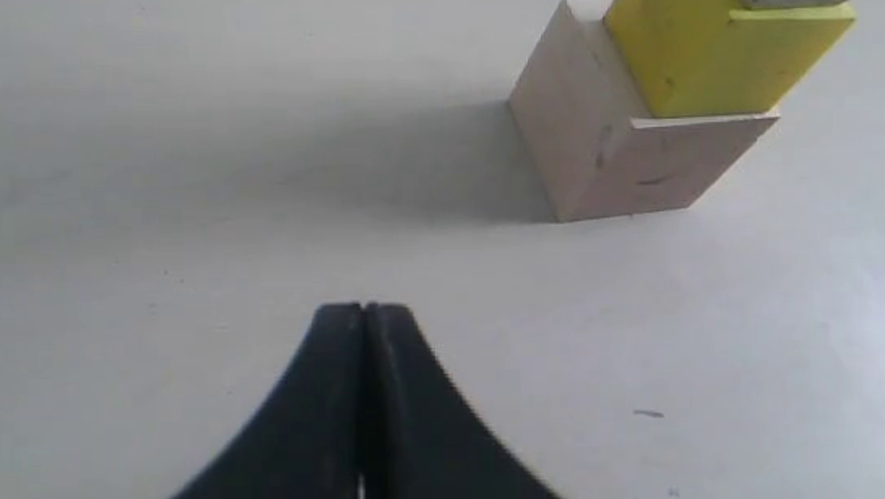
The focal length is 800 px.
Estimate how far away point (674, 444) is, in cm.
34.8
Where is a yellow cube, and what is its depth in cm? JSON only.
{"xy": [702, 56], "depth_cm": 31.8}
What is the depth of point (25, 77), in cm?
38.9
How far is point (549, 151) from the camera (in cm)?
40.8
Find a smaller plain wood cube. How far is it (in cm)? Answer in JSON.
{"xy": [609, 161], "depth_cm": 36.2}
